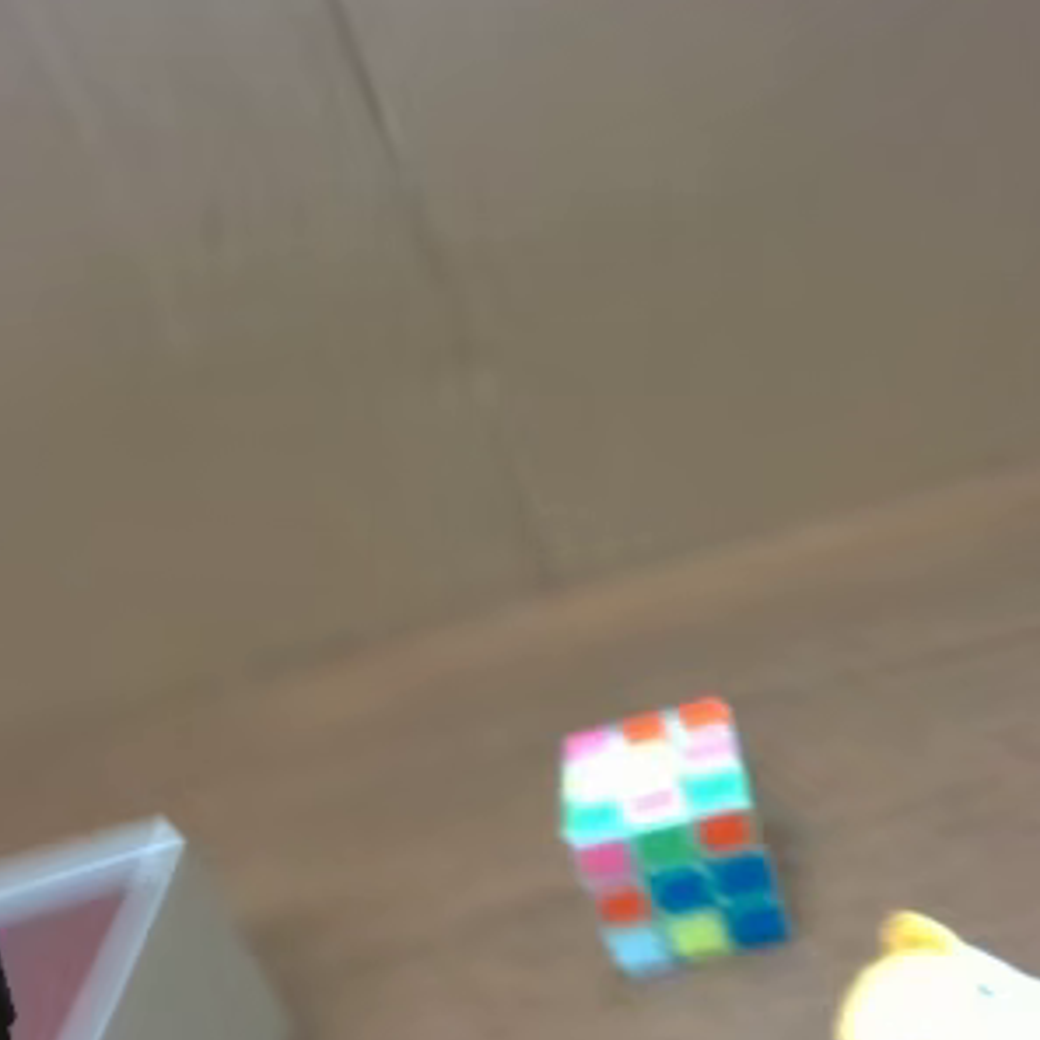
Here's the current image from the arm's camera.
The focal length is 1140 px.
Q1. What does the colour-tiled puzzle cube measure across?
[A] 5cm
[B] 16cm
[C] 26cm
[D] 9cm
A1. A

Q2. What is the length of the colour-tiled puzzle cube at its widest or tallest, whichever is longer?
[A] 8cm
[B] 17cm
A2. A

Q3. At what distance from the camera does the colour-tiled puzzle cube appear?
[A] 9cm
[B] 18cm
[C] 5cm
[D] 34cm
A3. D

